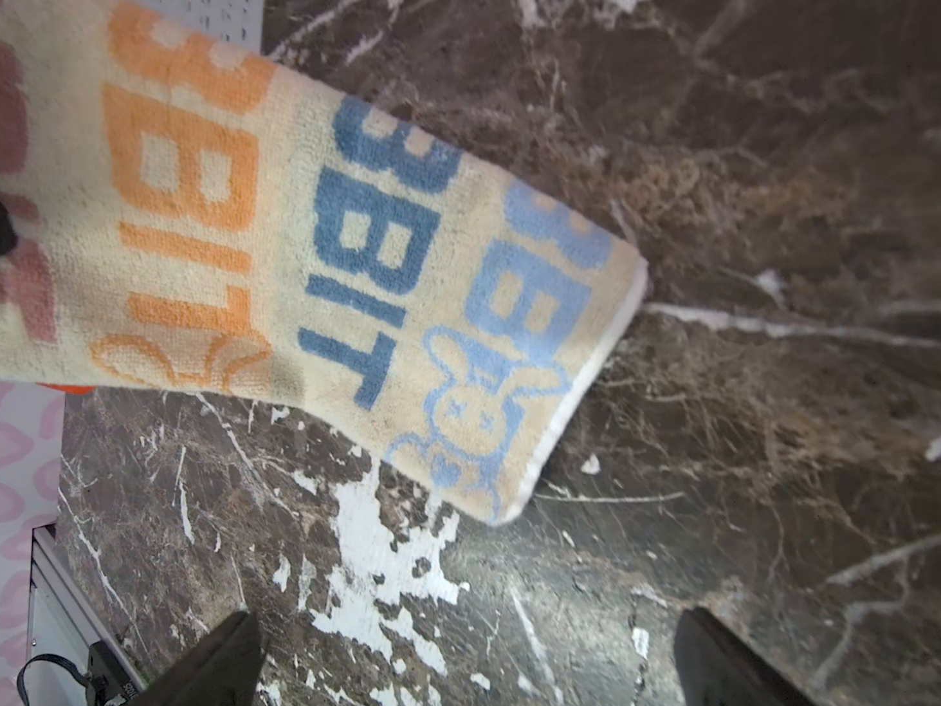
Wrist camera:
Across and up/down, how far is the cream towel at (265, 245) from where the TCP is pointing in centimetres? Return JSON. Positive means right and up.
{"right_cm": -7.0, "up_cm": 6.0}
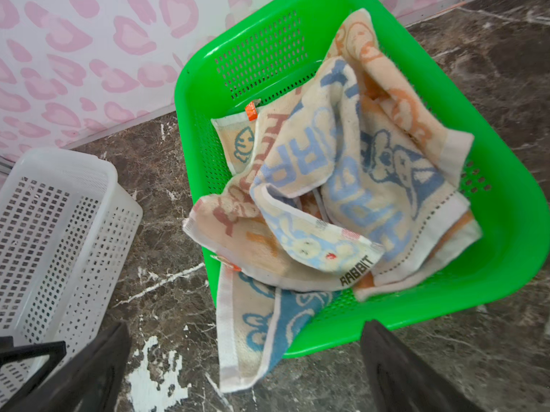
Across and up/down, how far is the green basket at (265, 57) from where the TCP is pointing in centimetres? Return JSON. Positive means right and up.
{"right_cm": 3.8, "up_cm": 9.9}
